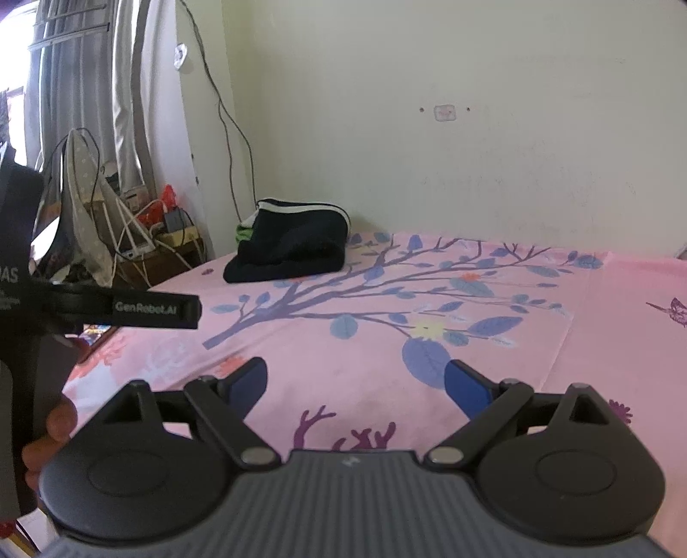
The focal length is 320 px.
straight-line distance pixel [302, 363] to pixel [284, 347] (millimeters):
35
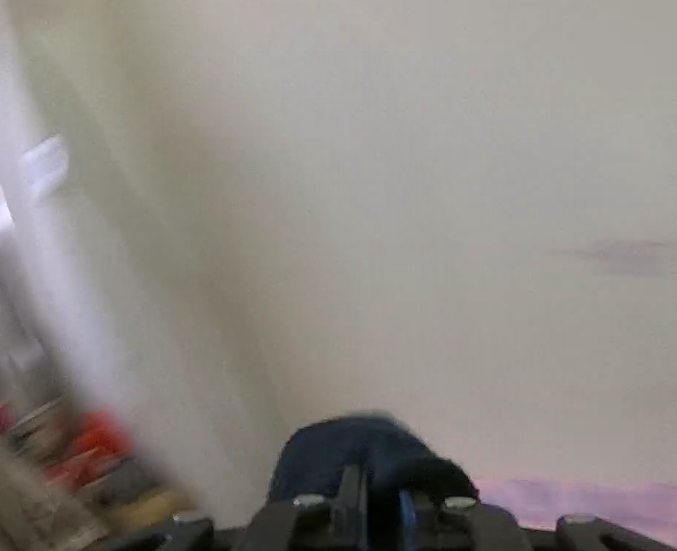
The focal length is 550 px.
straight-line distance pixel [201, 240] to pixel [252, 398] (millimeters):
241
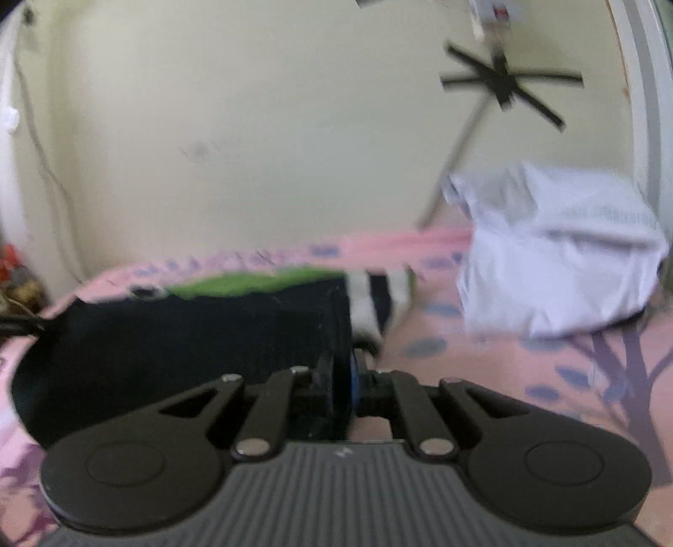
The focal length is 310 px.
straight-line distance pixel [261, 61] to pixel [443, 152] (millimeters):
331
